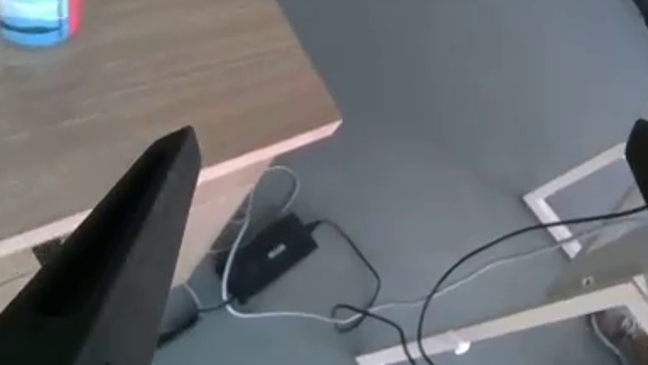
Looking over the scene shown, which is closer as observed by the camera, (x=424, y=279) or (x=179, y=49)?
(x=179, y=49)

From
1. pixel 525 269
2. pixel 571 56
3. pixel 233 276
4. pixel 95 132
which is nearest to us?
pixel 95 132

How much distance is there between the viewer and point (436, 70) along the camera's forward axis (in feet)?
5.36

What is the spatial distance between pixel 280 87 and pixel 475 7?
1.56 meters

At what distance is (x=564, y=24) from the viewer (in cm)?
201.4

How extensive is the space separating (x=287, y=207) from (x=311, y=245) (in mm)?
111

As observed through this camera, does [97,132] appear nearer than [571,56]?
Yes

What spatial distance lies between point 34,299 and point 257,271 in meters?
1.07

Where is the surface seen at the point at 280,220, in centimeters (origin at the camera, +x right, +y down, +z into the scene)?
(-9.3, 8.2, 120.6)

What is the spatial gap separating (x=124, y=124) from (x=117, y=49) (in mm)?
63

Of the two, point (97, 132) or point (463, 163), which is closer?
point (97, 132)

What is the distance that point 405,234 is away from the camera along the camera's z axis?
1.36 meters

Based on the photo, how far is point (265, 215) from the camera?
122.3 centimetres

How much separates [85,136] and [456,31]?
155.4 centimetres

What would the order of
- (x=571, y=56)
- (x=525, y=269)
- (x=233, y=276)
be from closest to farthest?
(x=233, y=276), (x=525, y=269), (x=571, y=56)

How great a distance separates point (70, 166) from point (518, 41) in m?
1.77

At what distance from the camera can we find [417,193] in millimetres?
1422

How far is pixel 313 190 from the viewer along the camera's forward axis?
1.30m

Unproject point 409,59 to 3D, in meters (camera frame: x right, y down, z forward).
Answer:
(0.254, -0.366, 1.606)

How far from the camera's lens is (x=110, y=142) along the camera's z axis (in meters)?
0.39

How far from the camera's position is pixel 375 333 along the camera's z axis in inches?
47.92

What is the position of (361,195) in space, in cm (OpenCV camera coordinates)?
(9.5, 3.1, 135.2)

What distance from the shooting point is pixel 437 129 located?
1542 millimetres
